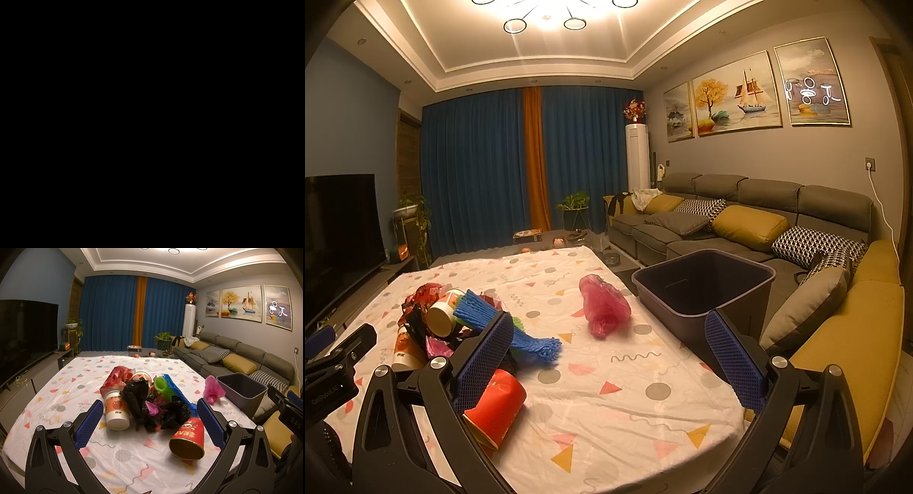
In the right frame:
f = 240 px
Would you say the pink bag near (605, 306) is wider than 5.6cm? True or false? true
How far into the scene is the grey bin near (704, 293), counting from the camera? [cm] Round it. 55
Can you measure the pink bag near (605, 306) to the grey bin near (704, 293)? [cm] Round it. 30
